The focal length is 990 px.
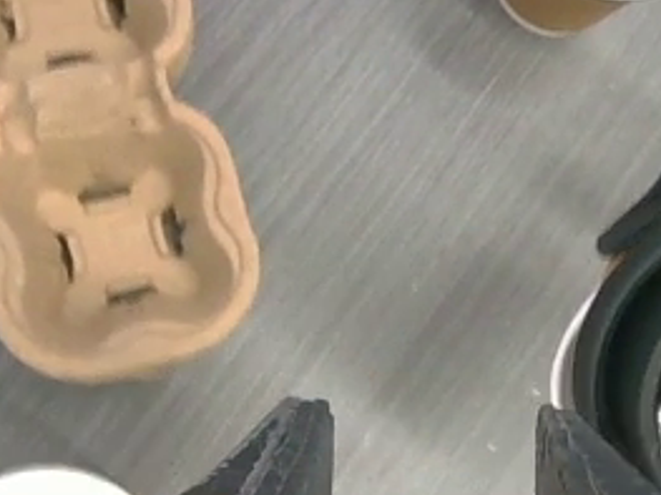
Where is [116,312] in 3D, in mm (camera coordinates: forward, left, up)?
(422, 87, -28)

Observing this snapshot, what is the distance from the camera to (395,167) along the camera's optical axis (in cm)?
48.4

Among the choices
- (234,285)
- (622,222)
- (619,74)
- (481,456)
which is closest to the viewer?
(622,222)

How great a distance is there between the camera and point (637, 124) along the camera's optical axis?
1.628 ft

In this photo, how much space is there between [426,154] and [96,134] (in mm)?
159

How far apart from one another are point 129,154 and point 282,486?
1.098 ft

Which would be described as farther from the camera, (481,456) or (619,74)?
(619,74)

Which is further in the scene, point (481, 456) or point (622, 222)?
point (481, 456)

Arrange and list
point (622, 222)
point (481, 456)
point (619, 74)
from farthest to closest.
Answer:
point (619, 74) > point (481, 456) > point (622, 222)

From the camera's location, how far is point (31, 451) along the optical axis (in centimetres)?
45.5

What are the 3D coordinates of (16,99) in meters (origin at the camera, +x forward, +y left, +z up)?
(0.405, 0.121, 0.057)

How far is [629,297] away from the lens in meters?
0.227

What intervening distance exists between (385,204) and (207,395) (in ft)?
0.405

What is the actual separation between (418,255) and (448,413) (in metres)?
0.078

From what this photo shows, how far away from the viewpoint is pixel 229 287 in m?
0.406

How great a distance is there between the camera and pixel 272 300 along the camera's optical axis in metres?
0.471

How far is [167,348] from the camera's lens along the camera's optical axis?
1.291ft

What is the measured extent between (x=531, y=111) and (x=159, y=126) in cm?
18.8

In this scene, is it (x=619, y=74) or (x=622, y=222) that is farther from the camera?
(x=619, y=74)

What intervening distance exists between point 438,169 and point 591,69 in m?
0.097

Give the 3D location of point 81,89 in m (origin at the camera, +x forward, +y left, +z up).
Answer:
(0.395, 0.094, 0.060)

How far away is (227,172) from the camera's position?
1.328 ft

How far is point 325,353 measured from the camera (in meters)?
0.470
